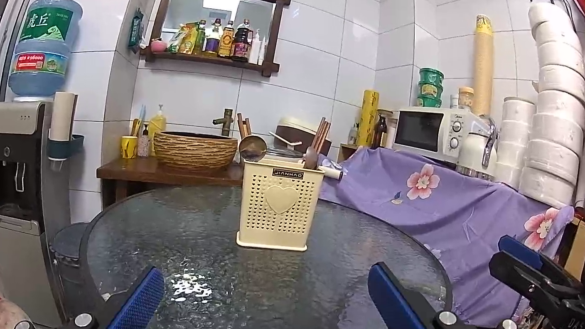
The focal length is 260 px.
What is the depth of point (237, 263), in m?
0.397
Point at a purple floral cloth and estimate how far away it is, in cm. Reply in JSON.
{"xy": [457, 215], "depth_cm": 69.1}
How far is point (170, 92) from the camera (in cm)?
125.0
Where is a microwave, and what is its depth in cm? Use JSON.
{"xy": [434, 133], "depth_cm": 96.7}
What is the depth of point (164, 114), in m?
1.277
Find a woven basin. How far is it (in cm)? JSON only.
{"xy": [178, 150], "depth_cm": 95.2}
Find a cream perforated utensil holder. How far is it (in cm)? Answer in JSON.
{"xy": [279, 192], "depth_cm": 43.7}
